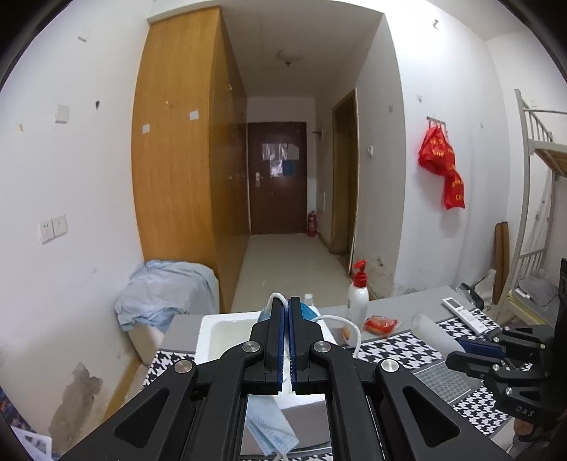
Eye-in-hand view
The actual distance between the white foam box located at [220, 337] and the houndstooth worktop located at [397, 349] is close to 38.7 cm.
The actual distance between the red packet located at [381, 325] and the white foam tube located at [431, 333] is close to 37.7 cm.
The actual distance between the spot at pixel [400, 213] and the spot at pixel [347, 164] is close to 152.3 cm.
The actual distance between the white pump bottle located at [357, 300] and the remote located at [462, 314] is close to 38.5 cm.
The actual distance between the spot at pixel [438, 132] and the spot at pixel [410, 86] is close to 38.0 cm.
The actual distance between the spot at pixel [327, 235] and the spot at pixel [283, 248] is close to 69.2 cm.
